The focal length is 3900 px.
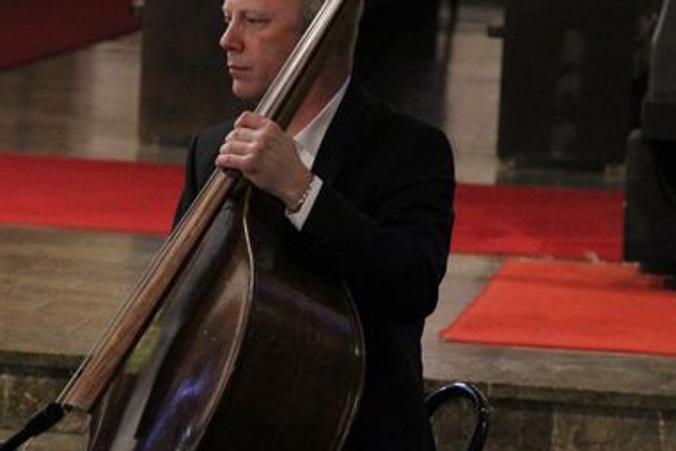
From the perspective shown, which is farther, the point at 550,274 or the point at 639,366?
the point at 550,274

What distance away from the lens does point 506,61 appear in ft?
48.4

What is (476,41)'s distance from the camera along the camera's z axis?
2310cm

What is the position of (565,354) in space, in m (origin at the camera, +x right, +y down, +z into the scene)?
(0.52, 0.30, 9.00)

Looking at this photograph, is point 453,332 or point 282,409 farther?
point 453,332

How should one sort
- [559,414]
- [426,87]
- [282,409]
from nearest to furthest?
[282,409]
[559,414]
[426,87]

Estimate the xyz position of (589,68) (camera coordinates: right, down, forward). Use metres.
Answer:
(0.95, -0.59, 14.74)

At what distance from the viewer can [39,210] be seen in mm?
11958

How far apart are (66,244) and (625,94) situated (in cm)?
411

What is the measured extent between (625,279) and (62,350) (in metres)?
2.51

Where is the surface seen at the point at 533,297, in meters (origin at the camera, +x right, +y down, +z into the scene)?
(0.51, 0.19, 10.19)

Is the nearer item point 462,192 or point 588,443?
point 588,443

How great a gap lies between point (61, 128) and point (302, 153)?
355 inches

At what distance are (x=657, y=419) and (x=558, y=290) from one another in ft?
6.54

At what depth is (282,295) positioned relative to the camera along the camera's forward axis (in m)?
5.78

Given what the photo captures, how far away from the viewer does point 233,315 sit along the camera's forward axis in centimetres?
576

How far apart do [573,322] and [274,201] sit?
380 centimetres

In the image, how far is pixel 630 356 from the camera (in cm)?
903

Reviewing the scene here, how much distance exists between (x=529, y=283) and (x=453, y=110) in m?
6.79

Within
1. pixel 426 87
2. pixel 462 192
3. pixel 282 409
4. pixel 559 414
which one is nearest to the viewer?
pixel 282 409

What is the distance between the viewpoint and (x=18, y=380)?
28.2 ft

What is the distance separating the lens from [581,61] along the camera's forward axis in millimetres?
14770

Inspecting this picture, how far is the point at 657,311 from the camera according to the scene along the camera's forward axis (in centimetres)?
1001
